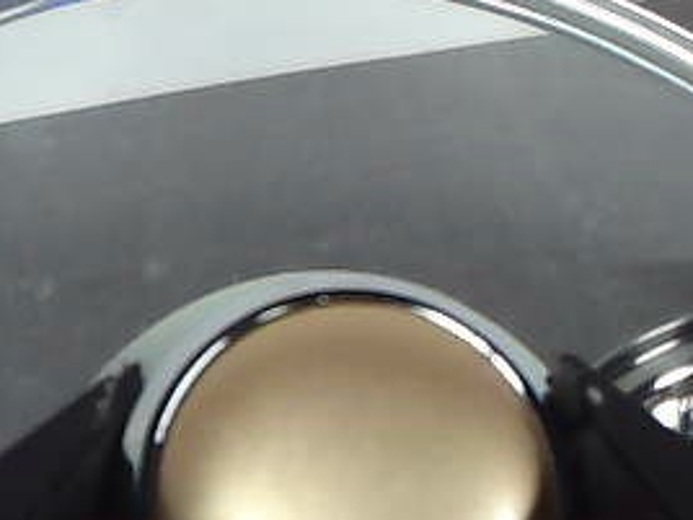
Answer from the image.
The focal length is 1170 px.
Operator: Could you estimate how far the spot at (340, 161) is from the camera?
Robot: The photo places the spot at (340, 161) at a depth of 78.7 cm.
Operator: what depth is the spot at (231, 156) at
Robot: Along the camera's viewing axis, the spot at (231, 156) is 80.4 cm out.
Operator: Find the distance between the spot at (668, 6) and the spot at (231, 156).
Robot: Going straight from the spot at (668, 6) to the spot at (231, 156) covers 35.3 cm.
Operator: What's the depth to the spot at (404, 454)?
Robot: The distance from the camera to the spot at (404, 454) is 10.6 cm.
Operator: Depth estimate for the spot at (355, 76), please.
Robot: The spot at (355, 76) is at a depth of 86.3 cm.
